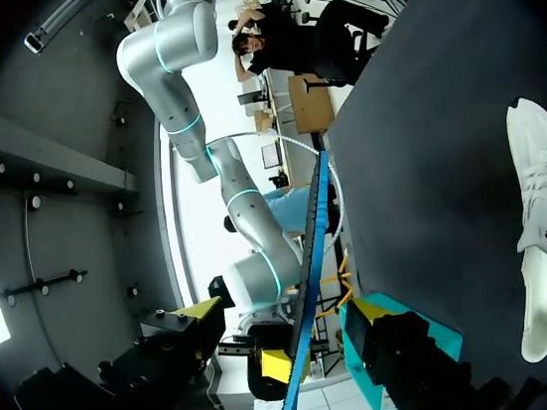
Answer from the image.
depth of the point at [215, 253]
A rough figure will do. Around 3.1 m.
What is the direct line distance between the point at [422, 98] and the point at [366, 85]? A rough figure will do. Around 0.2 m.
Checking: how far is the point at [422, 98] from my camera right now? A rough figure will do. Around 0.3 m.
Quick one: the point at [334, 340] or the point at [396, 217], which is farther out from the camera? The point at [334, 340].
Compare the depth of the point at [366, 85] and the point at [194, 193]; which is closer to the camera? The point at [366, 85].
